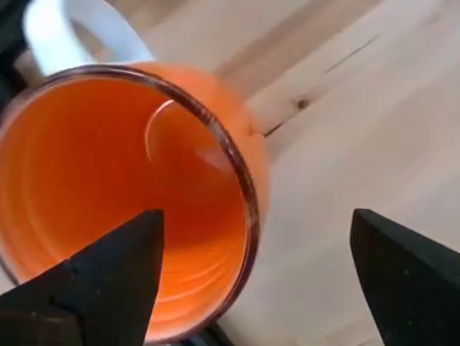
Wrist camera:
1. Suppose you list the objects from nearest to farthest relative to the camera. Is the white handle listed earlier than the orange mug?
yes
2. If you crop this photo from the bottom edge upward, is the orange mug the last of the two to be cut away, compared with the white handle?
no
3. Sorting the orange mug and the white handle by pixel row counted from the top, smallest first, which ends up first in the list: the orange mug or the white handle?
the white handle
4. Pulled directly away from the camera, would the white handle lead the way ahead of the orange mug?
no
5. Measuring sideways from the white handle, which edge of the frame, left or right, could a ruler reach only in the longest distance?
right
